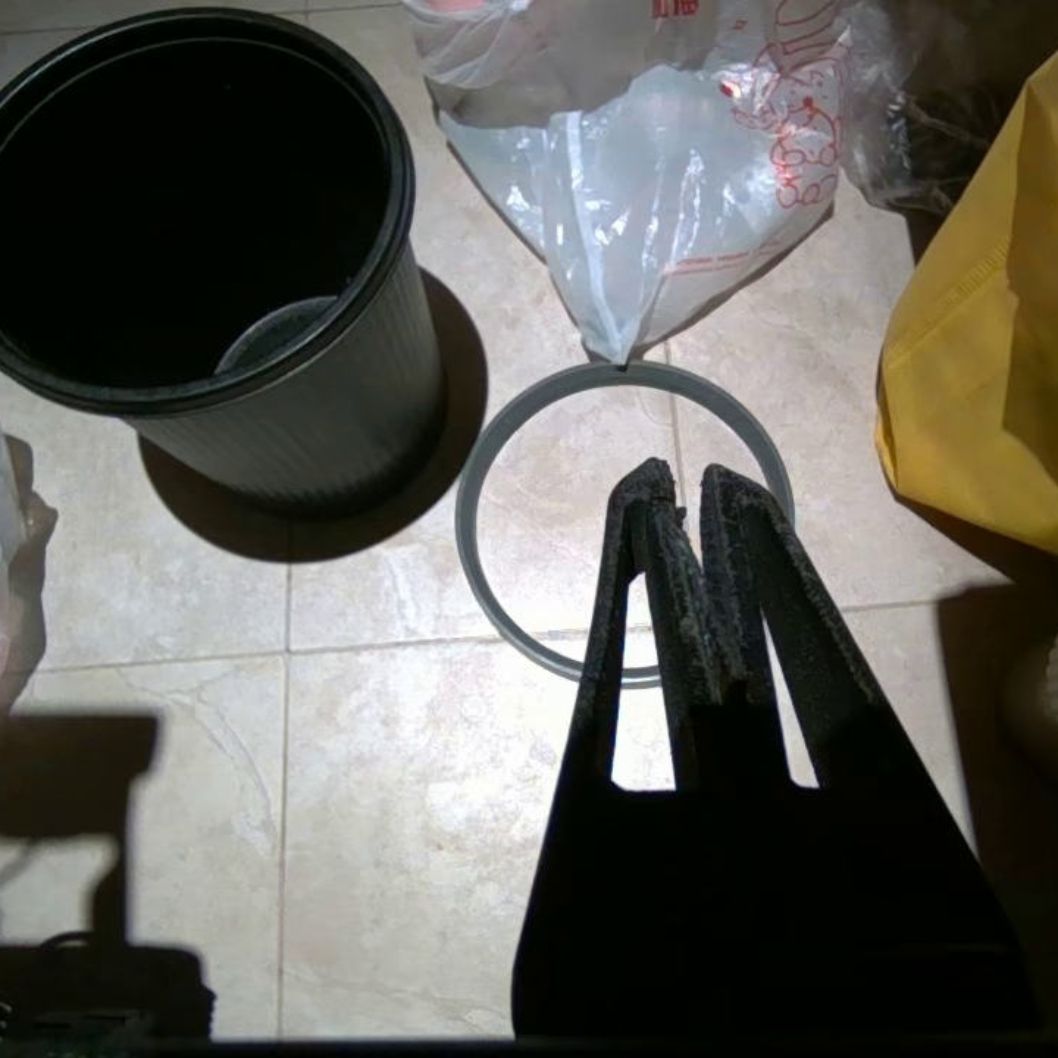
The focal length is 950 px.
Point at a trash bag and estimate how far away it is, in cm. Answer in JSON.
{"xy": [641, 112], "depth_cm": 74.8}
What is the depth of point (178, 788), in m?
0.659
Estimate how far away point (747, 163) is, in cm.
73.6
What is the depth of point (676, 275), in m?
0.726
